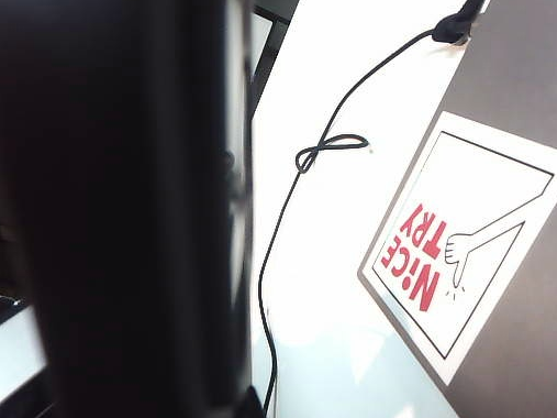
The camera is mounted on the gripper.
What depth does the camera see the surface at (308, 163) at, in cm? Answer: about 46.9 centimetres
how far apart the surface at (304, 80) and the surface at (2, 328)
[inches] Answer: about 18.9 inches
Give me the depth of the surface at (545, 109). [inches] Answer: about 7.2 inches
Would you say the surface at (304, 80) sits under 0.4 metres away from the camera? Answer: no
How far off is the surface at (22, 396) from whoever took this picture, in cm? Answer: about 15.2 centimetres
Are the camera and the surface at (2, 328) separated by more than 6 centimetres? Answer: yes
